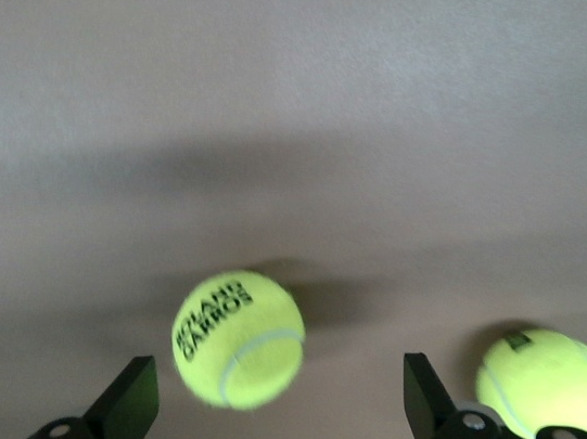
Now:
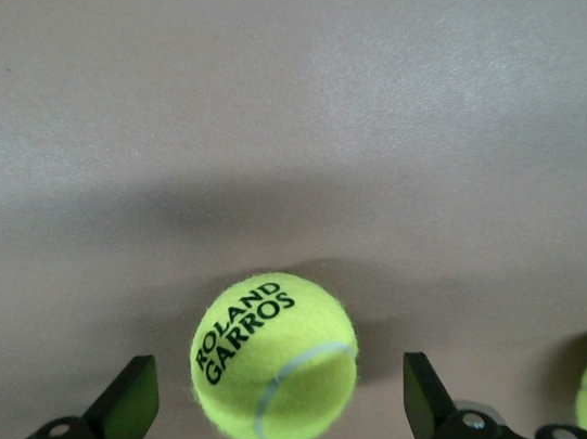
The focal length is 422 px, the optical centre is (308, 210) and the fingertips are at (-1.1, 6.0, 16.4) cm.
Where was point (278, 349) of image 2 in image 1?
[237, 336]
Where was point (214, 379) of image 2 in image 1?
[189, 357]
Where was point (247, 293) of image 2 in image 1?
[216, 289]
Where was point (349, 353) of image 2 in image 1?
[292, 338]
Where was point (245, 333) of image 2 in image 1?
[213, 323]
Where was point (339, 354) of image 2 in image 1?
[282, 339]
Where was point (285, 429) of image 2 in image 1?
[243, 396]
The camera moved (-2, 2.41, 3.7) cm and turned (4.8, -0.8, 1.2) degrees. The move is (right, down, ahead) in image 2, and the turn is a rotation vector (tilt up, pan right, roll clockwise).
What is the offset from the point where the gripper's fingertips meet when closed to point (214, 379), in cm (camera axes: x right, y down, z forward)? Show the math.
In image 1: (189, 357)
Lens distortion: small
Corrected for the turn = (189, 357) rotated by (-4.8, 0.8, -1.2) degrees = (195, 400)
Disparity in y = 400 - 379 = 21 px
Pixels from centre = 400 - 210 = 190 px
Depth = (focal length × move down - pixels from centre × move ahead) / disparity = (422 × 2.41 - 190 × 3.7) / 21 = (1017.02 - 703) / 21 = 314.02 / 21 = 15.0 cm
Right of the camera = (x - centre x) × depth / focal length = (214 - 308) × 15.0 / 422 = -3.3 cm
Down from the camera = (y - centre y) × depth / focal length = (379 - 210) × 15.0 / 422 = 6.0 cm
Offset = (right, down, depth) - fingertips = (-3.3, 6.0, 15.0) - (-1.1, 6.0, 16.4) = (-2.2, 0.0, -1.4) cm
Between the fingers? maybe
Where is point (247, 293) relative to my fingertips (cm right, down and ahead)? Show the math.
In image 1: (216, 289)
Lens distortion: small
Corrected for the turn = (216, 289) rotated by (-4.8, 0.8, -1.2) degrees = (222, 328)
Disparity in y = 328 - 293 = 35 px
Pixels from centre = 328 - 210 = 118 px
Depth = (focal length × move down - pixels from centre × move ahead) / disparity = (422 × 2.41 - 118 × 3.7) / 35 = (1017.02 - 436.6) / 35 = 580.42 / 35 = 16.6 cm
Right of the camera = (x - centre x) × depth / focal length = (247 - 308) × 16.6 / 422 = -2.4 cm
Down from the camera = (y - centre y) × depth / focal length = (293 - 210) × 16.6 / 422 = 3.3 cm
Offset = (right, down, depth) - fingertips = (-2.4, 3.3, 16.6) - (-1.1, 6.0, 16.4) = (-1.3, -2.7, 0.2) cm
Between the fingers? no
